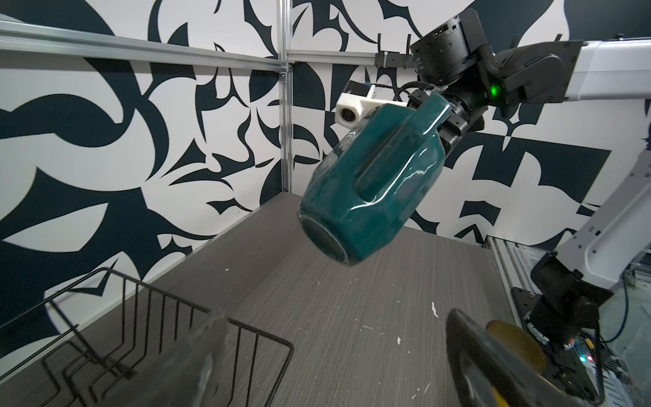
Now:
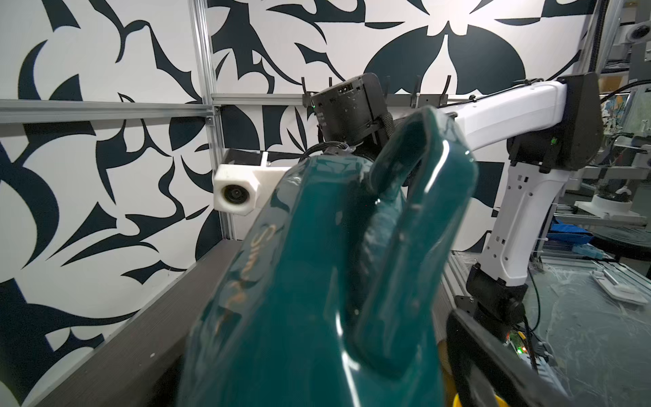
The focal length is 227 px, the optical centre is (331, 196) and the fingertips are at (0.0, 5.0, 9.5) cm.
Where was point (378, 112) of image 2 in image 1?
[476, 46]
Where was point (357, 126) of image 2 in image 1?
[451, 64]
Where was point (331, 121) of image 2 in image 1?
[427, 64]
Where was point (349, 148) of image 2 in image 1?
[438, 88]
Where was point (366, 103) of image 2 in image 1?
[462, 40]
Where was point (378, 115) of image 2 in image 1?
[476, 49]
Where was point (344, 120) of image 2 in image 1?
[439, 61]
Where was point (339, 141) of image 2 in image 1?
[429, 83]
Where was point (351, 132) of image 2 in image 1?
[446, 70]
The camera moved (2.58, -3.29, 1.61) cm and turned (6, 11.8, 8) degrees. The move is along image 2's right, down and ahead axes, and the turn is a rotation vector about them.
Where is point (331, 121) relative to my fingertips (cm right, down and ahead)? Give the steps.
In image 1: (427, 64)
Lens distortion: small, but non-square pixels can throw off triangulation
Estimated depth ≈ 21.9 cm
Right of the camera ≈ 0.0 cm
Down from the camera ≈ -6.7 cm
From the fingertips = (right, down, depth) − fingertips = (0.0, -6.7, 21.9) − (0.0, 5.0, 9.5) = (0.0, -11.7, 12.4) cm
Between the fingers? no
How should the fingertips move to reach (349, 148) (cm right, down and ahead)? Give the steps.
In image 1: (438, 88)
Lens distortion: small, but non-square pixels can throw off triangulation
Estimated depth ≈ 22.0 cm
Right of the camera ≈ 1.7 cm
Down from the camera ≈ -4.3 cm
From the fingertips = (right, down, depth) − fingertips = (1.7, -4.3, 22.0) − (0.0, 5.0, 9.5) = (1.7, -9.3, 12.5) cm
Between the fingers? no
